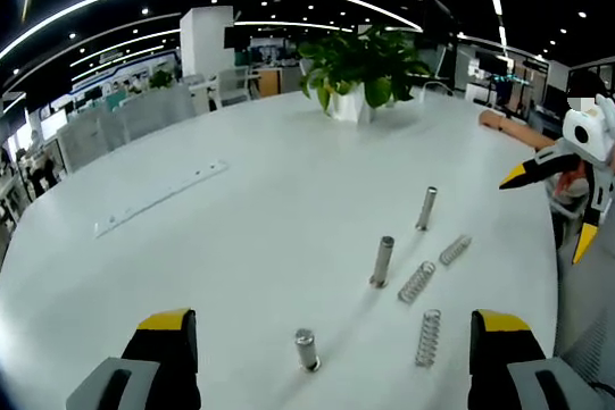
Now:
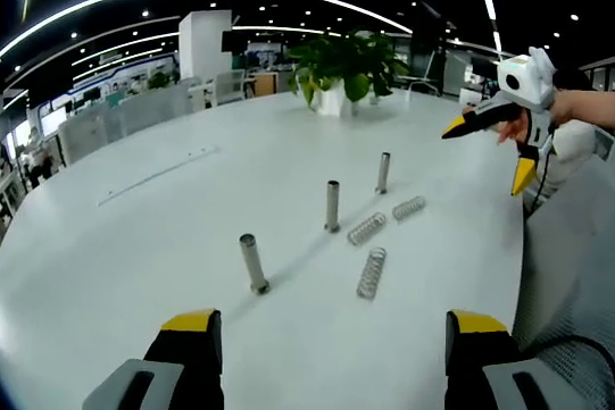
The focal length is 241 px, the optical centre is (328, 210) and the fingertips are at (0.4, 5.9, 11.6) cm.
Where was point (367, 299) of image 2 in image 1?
[425, 370]
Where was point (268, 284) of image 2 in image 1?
[318, 360]
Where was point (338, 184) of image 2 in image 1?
[392, 241]
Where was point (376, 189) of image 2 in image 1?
[417, 225]
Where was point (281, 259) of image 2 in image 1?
[326, 324]
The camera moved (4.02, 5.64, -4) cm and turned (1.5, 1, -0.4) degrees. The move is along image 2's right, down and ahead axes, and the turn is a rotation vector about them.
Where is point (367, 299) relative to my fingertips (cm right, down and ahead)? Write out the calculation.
In image 1: (425, 370)
Lens distortion: too large to triangulate
Estimated depth ≈ 19.0 cm
Right of the camera ≈ 3.3 cm
Down from the camera ≈ 7.4 cm
From the fingertips = (right, down, depth) - fingertips = (3.3, 7.4, 19.0) - (0.4, 5.9, 11.6) = (2.9, 1.5, 7.4) cm
Between the fingers? no
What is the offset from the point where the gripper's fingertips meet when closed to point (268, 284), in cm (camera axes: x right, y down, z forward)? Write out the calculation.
In image 1: (318, 360)
Lens distortion: too large to triangulate
Estimated depth ≈ 19.8 cm
Right of the camera ≈ -5.2 cm
Down from the camera ≈ 6.4 cm
From the fingertips = (right, down, depth) - fingertips = (-5.2, 6.4, 19.8) - (0.4, 5.9, 11.6) = (-5.6, 0.5, 8.2) cm
Between the fingers? no
